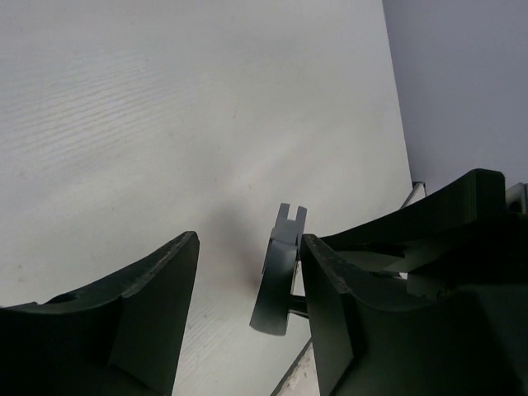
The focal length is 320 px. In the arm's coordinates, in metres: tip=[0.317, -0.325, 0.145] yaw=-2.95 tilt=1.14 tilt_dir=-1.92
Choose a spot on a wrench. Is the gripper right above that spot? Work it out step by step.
Wrench: at (280, 264)
Where the gripper would land: (127, 226)
Gap right in the picture ≈ 0.002 m
Gap up in the picture ≈ -0.010 m
Picture right, in the arm's axes = (cos(yaw), sin(yaw)) = (cos(-2.95), sin(-2.95)) = (-0.982, -0.190)
Picture up, in the arm's axes = (-sin(yaw), cos(yaw)) = (0.190, -0.982)
Move = gap right × picture right + gap up × picture up = 0.002 × (-0.982, -0.190) + (-0.010) × (0.190, -0.982) = (-0.004, 0.009) m
New position = tip + move = (0.317, -0.325) + (-0.004, 0.009) = (0.313, -0.316) m
Distance to move = √((-0.004)² + 0.009²) = 0.010 m
Lined up (within 0.02 m)? 0.010 < 0.02, so yes
